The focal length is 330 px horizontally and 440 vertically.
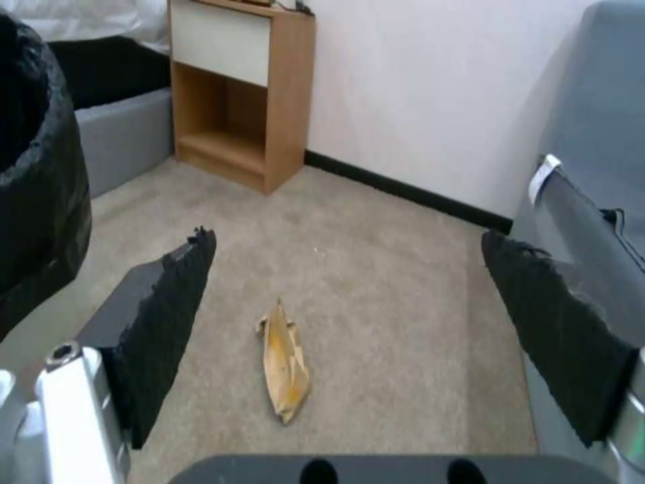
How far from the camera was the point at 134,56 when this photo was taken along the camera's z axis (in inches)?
41.27

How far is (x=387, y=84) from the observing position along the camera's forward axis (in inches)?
46.73

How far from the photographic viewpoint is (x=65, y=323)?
63.3 centimetres

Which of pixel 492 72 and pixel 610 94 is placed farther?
pixel 492 72

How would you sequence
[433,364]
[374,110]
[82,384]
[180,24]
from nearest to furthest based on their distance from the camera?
[82,384] < [433,364] < [180,24] < [374,110]

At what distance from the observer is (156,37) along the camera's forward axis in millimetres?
1099

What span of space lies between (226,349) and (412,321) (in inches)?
16.81

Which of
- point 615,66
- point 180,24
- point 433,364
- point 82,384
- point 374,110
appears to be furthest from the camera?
point 374,110

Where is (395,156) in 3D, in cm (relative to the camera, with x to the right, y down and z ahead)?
(27.8, -24.7, 125.5)

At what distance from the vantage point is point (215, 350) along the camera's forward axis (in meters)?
0.636

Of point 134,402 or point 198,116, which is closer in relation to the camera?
point 134,402

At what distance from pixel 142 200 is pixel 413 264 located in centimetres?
82.6

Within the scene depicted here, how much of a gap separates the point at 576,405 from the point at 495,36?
1.169 metres

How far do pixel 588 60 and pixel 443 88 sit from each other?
1.277ft

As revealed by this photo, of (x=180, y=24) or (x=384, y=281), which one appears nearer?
(x=384, y=281)

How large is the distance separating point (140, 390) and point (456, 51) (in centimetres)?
121.3

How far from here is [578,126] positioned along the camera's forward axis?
87.8 centimetres

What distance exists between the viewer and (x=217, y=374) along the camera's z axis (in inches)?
23.49

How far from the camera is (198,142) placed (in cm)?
122.4

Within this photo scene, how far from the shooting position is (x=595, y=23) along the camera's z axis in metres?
0.836

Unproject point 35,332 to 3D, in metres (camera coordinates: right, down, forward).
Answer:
(-0.536, 0.125, 0.611)

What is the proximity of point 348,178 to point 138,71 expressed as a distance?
2.608ft

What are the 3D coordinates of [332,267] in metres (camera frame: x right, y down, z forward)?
(0.028, 0.050, 0.893)
